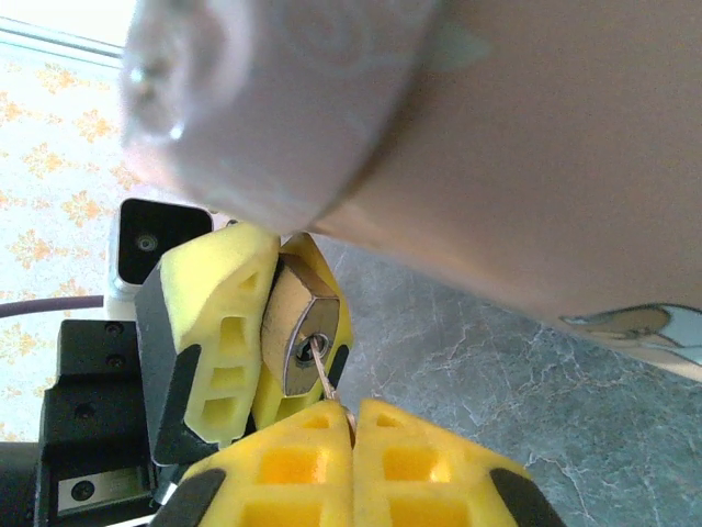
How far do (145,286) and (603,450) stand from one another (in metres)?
0.15

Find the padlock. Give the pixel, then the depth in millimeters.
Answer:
(298, 329), 112 millimeters

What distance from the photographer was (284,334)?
0.375 feet

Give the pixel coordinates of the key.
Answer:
(326,383)

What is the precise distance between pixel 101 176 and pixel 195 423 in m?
0.72

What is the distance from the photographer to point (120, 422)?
0.14m

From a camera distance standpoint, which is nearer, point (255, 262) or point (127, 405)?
point (255, 262)

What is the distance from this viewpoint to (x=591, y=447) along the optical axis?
13.2 centimetres

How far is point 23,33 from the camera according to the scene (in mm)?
663

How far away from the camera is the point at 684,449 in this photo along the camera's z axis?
10.9 cm

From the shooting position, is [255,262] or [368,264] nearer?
[255,262]

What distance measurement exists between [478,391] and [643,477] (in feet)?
0.23

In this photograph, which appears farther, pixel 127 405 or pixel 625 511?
pixel 127 405

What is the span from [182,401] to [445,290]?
13.7cm

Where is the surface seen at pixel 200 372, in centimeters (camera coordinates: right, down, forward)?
(-4.0, 2.9, 11.1)

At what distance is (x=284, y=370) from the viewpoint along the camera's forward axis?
0.12 meters

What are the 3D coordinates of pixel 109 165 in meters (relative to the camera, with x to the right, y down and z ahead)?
(-0.410, -0.157, 0.708)

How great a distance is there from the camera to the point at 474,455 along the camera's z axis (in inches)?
2.67

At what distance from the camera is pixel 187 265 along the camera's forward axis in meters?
0.12
